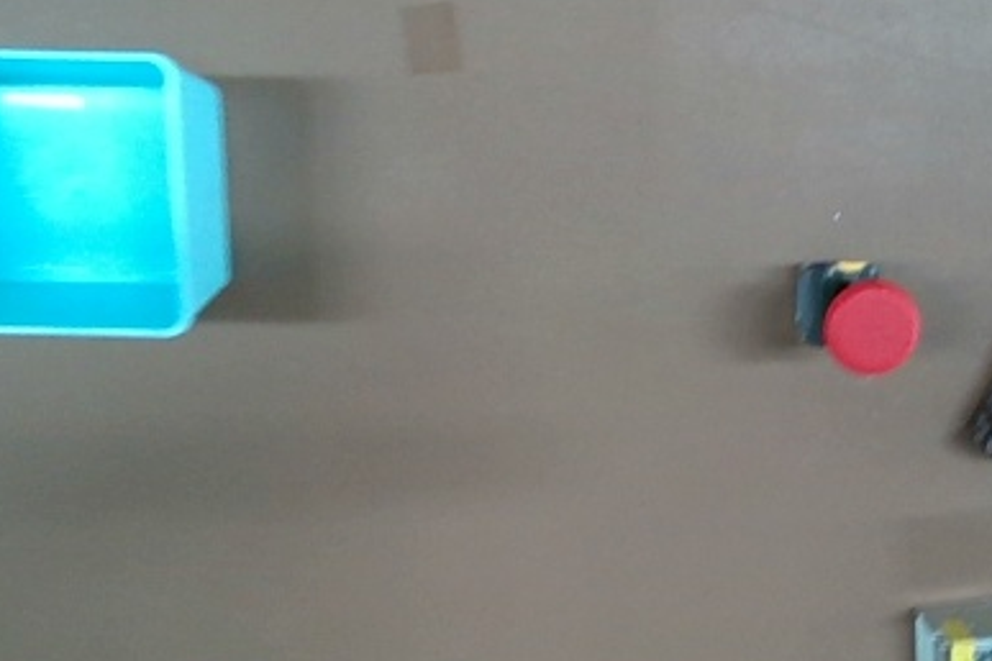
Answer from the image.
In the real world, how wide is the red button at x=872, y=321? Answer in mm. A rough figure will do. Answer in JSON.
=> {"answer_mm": 38}
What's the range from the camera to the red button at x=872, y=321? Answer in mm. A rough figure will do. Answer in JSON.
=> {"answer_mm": 391}
